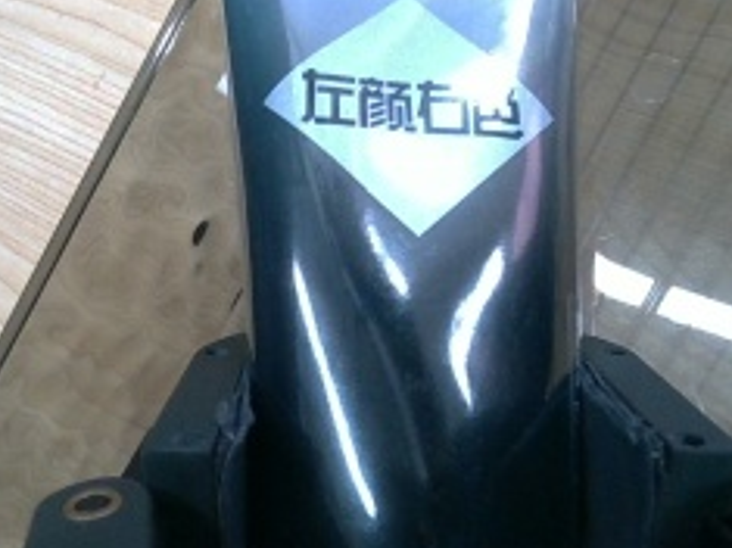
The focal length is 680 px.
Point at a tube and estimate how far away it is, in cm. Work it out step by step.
Position in the image: (403, 66)
Edge pixels: (256, 345), (571, 345)
Apparent size = 571 - 256 = 315 px
Physical size ≈ 3.7 cm
Depth = focal length · physical size / apparent size = 680 · 3.7 / 315 = 8.0 cm
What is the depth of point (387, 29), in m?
0.073
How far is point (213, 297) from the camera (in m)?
0.195
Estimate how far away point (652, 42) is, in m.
0.172
